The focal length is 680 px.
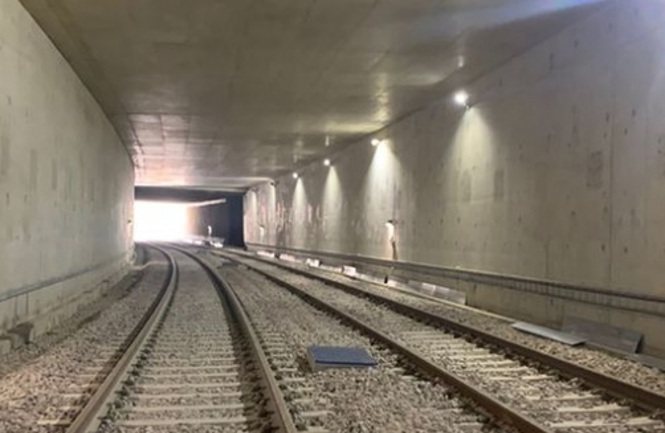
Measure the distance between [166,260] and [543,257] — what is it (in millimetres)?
28330

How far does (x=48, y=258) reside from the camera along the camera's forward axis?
12.6 metres

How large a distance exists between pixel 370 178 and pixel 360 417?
1911cm

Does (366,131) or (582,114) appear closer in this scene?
(582,114)

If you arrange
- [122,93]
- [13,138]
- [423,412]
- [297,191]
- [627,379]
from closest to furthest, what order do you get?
1. [423,412]
2. [627,379]
3. [13,138]
4. [122,93]
5. [297,191]

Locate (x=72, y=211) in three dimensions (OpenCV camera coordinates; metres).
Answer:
(-5.95, -0.12, 15.24)

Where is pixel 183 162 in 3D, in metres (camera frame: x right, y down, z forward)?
(-7.37, -2.67, 33.34)

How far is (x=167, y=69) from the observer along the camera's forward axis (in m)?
14.9

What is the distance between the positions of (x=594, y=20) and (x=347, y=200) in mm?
17488

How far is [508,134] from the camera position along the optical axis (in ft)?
46.3

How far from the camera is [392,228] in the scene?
21922 mm

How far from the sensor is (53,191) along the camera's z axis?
1310 cm

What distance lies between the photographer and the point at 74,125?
15.5 meters

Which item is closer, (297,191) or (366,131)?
(366,131)

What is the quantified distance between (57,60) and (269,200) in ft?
108

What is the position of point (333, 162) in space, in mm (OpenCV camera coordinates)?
(1, -2368, 30041)

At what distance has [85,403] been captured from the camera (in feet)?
21.2

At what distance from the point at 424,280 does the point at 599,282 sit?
8.61m

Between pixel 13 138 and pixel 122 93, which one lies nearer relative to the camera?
pixel 13 138

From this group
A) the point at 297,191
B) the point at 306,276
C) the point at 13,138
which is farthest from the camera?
the point at 297,191

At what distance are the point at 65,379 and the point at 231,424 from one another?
284cm

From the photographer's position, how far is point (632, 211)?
9.91 m

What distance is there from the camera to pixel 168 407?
646cm
